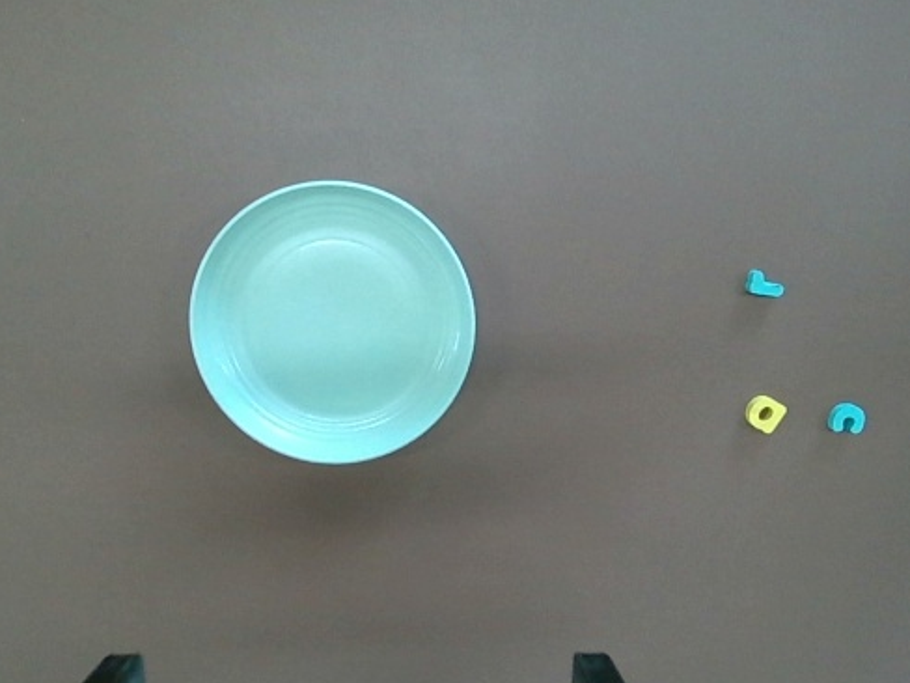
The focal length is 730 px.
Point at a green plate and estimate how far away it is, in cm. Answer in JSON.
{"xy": [332, 312], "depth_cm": 52.2}
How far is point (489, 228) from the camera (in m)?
0.51
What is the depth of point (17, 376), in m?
0.53
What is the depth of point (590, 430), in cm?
54.9
